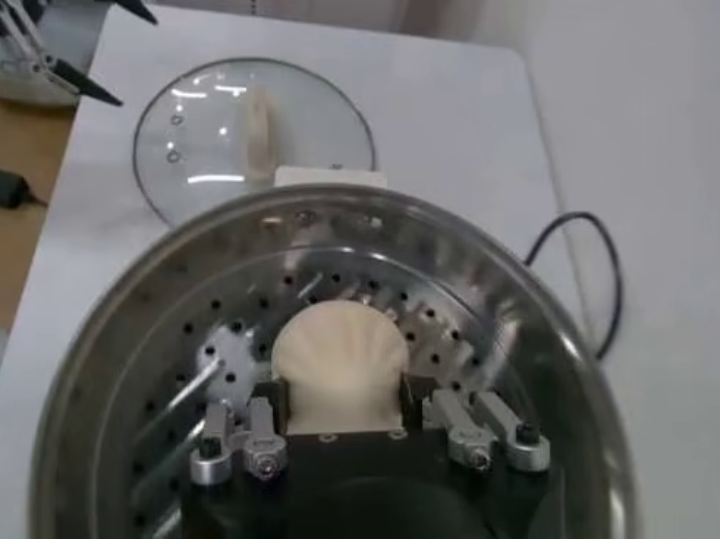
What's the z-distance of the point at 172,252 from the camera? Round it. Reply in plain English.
The camera is separated from the point at 172,252 by 26 centimeters.
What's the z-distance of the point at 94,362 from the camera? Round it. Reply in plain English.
The camera is separated from the point at 94,362 by 24 centimeters.
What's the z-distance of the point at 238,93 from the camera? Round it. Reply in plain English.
The camera is separated from the point at 238,93 by 59 centimeters.
